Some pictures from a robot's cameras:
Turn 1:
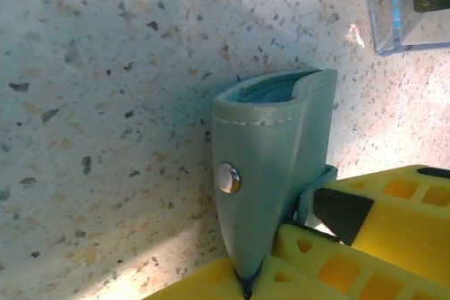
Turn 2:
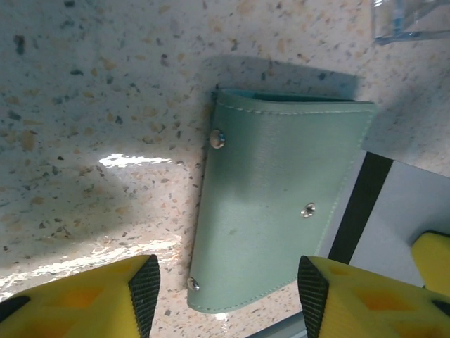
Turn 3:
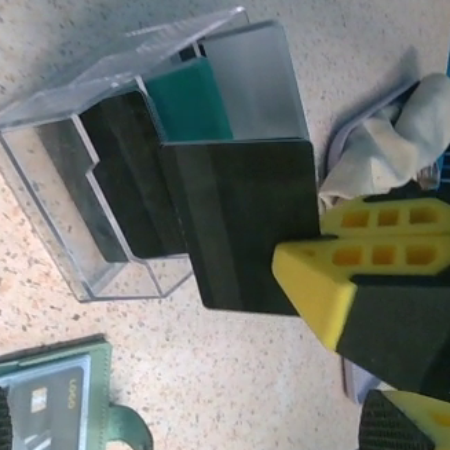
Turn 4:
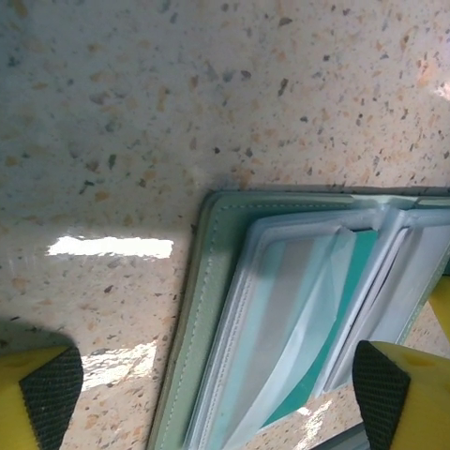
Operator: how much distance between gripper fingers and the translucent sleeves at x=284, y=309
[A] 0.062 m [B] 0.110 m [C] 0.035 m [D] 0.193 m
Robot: C
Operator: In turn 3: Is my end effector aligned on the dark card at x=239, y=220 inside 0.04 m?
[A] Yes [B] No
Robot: A
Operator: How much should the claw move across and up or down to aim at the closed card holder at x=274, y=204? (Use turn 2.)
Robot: Right 0.019 m / up 0.007 m
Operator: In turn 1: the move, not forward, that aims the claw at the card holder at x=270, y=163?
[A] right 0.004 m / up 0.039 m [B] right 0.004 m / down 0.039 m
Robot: A
